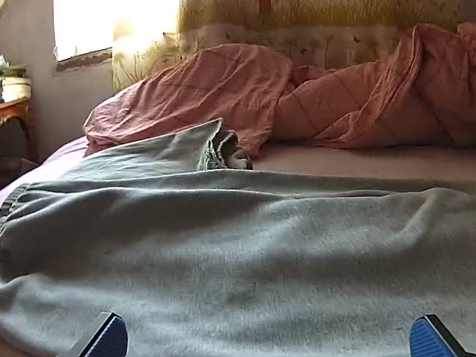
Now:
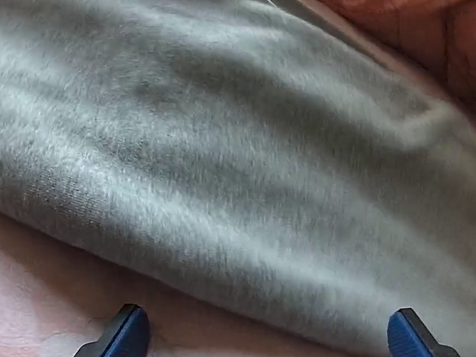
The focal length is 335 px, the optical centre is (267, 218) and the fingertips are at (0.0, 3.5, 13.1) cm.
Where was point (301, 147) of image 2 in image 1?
[340, 288]
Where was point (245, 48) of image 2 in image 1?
[278, 243]
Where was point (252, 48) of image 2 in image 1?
[282, 240]
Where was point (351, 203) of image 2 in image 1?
[385, 304]
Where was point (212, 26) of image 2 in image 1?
[253, 238]
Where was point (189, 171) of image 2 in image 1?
[277, 333]
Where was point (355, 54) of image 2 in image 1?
[352, 198]
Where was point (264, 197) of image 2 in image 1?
[326, 329]
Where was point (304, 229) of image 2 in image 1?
[358, 335]
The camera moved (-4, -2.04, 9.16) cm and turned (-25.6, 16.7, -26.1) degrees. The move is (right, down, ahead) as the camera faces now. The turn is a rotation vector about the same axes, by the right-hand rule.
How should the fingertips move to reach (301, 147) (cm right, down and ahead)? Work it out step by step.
In image 1: (340, 288)
Lens distortion: small
Without the rotation = (340, 288) rotated by (25.6, -16.7, 26.1) degrees = (239, 142)
Parallax in x = 239 - 301 = -62 px
Pixels from centre = 239 - 267 = -28 px
Depth = (focal length · move right - pixels from centre · move ahead) / parallax = (335 · (-4) - (-28) · 9.16) / (-62) = (-1340 - (-256.48)) / (-62) = -1083.52 / (-62) = 17.5 cm
Right of the camera = (x - centre x) · depth / focal length = (301 - 267) · 17.5 / 335 = 1.8 cm
Down from the camera = (y - centre y) · depth / focal length = (147 - 218) · 17.5 / 335 = -3.7 cm
Offset = (right, down, depth) - fingertips = (1.8, -3.7, 17.5) - (0.0, 3.5, 13.1) = (1.8, -7.2, 4.4) cm
Would closing now pinch that exact spot? no
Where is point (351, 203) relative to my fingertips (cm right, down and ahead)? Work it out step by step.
In image 1: (385, 304)
Lens distortion: large, but it mostly cancels out here
Without the rotation = (385, 304) rotated by (25.6, -16.7, 26.1) degrees = (270, 174)
Parallax in x = 270 - 351 = -81 px
Pixels from centre = 270 - 267 = 3 px
Depth = (focal length · move right - pixels from centre · move ahead) / parallax = (335 · (-4) - 3 · 9.16) / (-81) = (-1340 - 27.48) / (-81) = -1367.48 / (-81) = 16.9 cm
Right of the camera = (x - centre x) · depth / focal length = (351 - 267) · 16.9 / 335 = 4.2 cm
Down from the camera = (y - centre y) · depth / focal length = (203 - 218) · 16.9 / 335 = -0.8 cm
Offset = (right, down, depth) - fingertips = (4.2, -0.8, 16.9) - (0.0, 3.5, 13.1) = (4.2, -4.3, 3.8) cm
Would closing now pinch that exact spot? no
